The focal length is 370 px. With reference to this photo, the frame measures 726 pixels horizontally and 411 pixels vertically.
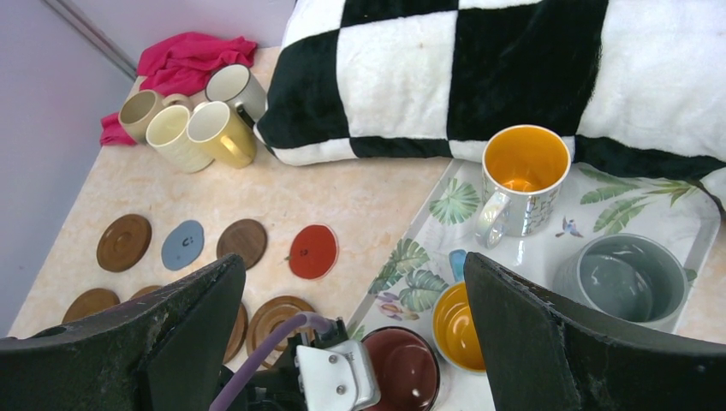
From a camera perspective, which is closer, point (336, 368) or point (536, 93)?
point (336, 368)

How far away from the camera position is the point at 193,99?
2.593 ft

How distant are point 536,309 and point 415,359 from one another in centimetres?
28.0

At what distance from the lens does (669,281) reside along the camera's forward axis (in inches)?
13.97

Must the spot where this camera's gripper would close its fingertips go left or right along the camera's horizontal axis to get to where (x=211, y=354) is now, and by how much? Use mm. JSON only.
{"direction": "left", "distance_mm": 43}

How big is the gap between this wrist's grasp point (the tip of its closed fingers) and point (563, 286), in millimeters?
330

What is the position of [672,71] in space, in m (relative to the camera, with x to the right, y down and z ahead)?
(0.287, -0.127, 0.339)

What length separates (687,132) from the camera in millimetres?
358

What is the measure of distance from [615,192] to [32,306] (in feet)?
3.17

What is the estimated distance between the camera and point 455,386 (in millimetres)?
424

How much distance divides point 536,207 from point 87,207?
820mm

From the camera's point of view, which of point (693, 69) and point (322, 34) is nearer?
point (693, 69)

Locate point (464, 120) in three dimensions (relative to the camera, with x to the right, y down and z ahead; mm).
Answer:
(122, -106, 447)

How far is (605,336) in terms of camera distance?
69mm

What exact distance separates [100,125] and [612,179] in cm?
102.5

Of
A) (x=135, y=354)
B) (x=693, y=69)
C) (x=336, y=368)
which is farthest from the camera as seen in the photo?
(x=693, y=69)

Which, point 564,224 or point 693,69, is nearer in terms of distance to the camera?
point 693,69

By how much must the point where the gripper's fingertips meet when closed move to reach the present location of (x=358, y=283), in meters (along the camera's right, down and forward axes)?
(-0.003, 0.085, 0.366)

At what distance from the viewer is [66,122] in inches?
30.94

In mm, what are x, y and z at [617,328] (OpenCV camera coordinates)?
(53, 25, 76)

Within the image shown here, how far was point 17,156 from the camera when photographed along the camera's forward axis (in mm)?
706

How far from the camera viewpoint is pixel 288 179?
0.63 meters

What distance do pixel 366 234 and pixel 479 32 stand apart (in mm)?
296

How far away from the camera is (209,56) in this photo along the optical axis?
0.77 metres

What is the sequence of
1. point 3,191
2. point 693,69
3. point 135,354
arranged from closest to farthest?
1. point 135,354
2. point 693,69
3. point 3,191

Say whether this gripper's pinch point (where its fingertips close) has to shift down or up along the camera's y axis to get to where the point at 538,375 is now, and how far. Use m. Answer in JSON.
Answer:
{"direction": "down", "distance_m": 0.019}

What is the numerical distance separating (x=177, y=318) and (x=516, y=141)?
414 millimetres
